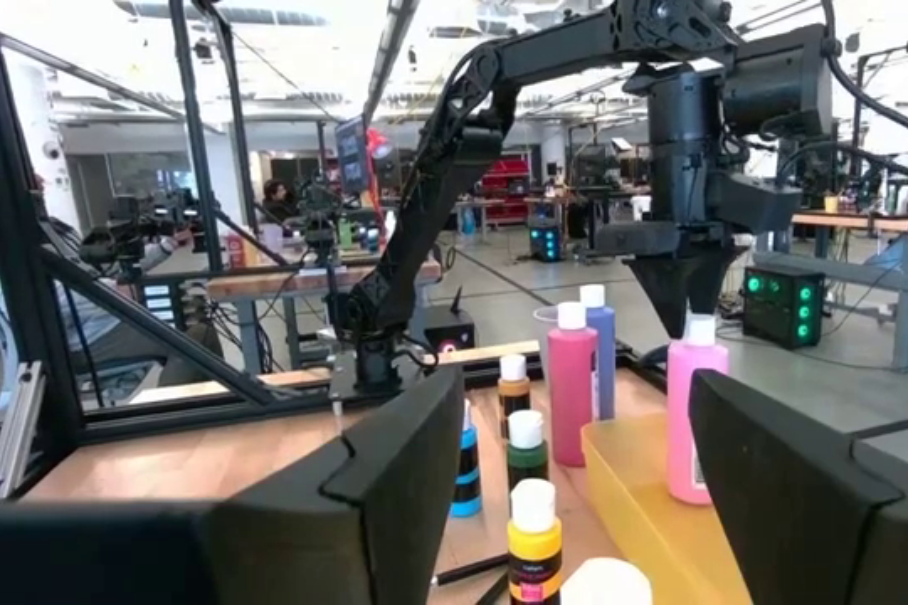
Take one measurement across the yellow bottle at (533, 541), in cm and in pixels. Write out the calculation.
True size ~ 3.2 cm
Opposite edges: (508, 541), (560, 541)
Size in pixels = 560 - 508 = 52 px
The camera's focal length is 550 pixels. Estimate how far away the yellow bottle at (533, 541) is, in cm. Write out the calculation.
Depth = focal length * true size / size in pixels = 550 * 3.2 / 52 = 33.8 cm
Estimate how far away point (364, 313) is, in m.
0.709
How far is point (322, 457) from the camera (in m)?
0.069
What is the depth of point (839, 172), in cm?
355.2
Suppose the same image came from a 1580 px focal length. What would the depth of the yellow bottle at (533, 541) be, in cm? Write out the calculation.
Depth = focal length * true size / size in pixels = 1580 * 3.2 / 52 = 97.2 cm
